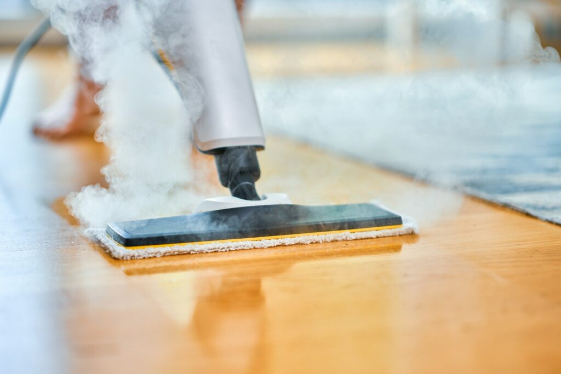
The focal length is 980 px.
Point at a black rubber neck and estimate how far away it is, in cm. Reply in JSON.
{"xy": [239, 171], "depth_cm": 94.4}
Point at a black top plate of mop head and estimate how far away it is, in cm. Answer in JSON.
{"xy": [253, 224], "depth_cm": 90.7}
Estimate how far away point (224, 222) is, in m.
0.908
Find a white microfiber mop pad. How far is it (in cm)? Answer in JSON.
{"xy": [244, 243], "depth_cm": 89.4}
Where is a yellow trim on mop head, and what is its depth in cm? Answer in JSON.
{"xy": [259, 237], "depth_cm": 90.5}
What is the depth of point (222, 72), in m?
0.949
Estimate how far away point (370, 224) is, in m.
0.936
